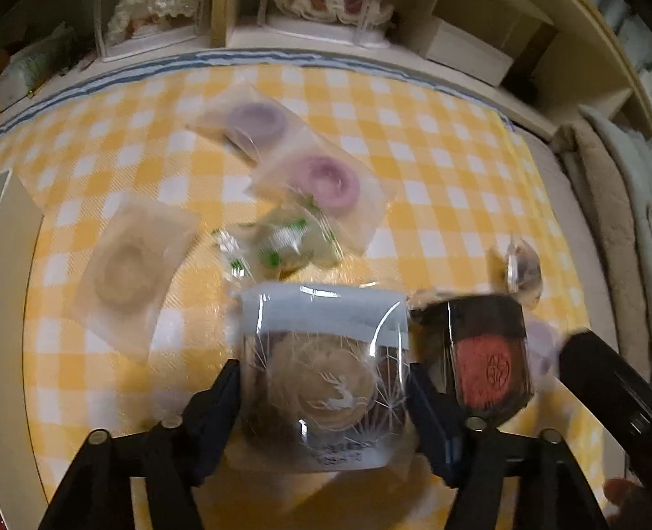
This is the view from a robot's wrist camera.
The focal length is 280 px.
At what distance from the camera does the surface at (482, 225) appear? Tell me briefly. Around 19.7 centimetres.
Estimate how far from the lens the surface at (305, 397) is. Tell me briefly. Close to 9.2 centimetres.
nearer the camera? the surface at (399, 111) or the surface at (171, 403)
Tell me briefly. The surface at (171, 403) sits closer.
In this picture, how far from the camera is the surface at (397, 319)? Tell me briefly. It's about 10.6 centimetres away.
